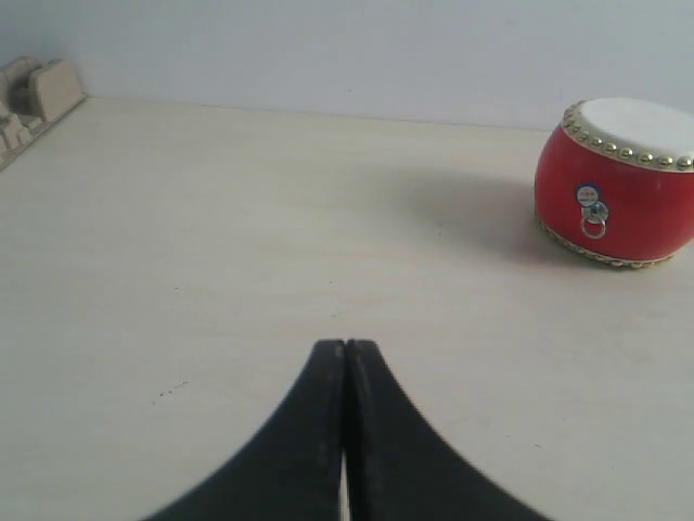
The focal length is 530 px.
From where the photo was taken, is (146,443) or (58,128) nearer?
(146,443)

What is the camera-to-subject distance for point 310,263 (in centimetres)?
43.4

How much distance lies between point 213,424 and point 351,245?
0.20 m

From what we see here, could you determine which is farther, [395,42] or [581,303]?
[395,42]

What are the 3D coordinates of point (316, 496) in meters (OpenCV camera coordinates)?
(-0.003, 0.030, 0.062)

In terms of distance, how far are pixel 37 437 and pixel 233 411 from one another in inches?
4.15

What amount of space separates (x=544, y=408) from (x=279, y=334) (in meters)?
0.18

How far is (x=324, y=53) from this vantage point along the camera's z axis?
63.9 centimetres

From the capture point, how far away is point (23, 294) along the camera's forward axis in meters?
0.39

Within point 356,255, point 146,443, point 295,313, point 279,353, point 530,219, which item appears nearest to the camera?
point 146,443

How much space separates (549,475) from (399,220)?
253mm

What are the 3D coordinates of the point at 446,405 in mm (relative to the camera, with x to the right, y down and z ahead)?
(62, 103, 327)

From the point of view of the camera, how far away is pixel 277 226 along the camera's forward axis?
47.4 cm

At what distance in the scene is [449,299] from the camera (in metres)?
0.41

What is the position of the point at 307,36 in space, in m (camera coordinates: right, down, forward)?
(-0.044, -0.234, 0.628)

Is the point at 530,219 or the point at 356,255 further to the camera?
the point at 530,219

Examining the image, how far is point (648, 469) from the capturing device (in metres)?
0.30

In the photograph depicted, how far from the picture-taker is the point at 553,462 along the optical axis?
299 millimetres

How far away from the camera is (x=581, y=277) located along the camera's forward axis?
43.6 centimetres

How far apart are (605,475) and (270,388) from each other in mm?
195

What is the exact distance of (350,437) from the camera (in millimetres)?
96

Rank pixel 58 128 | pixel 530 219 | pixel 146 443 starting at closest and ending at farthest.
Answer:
pixel 146 443
pixel 530 219
pixel 58 128

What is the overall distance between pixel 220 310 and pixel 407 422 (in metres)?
0.32
